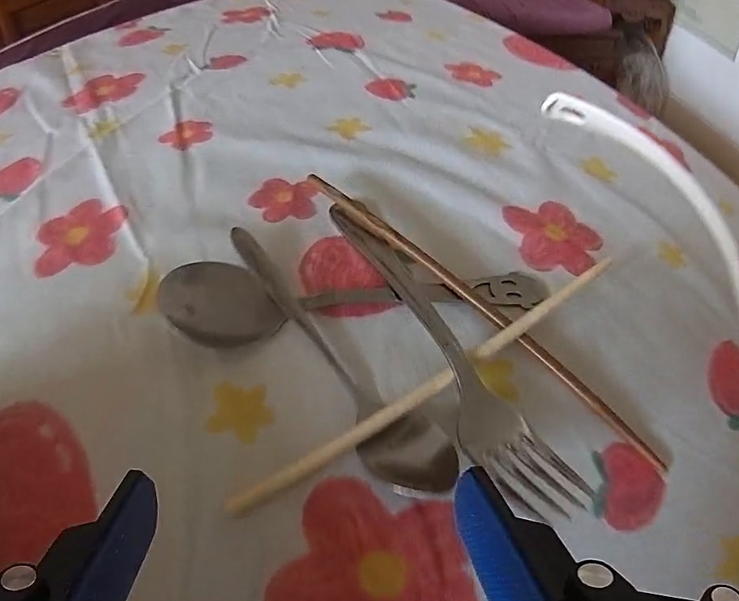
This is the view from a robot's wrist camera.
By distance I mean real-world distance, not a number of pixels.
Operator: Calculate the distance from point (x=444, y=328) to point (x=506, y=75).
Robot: 26.8 cm
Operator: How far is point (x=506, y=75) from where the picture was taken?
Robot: 36.5 cm
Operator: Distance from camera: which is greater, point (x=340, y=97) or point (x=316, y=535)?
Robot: Point (x=340, y=97)
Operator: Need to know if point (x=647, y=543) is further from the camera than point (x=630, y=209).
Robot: No
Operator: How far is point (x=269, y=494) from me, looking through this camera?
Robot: 15.3 cm
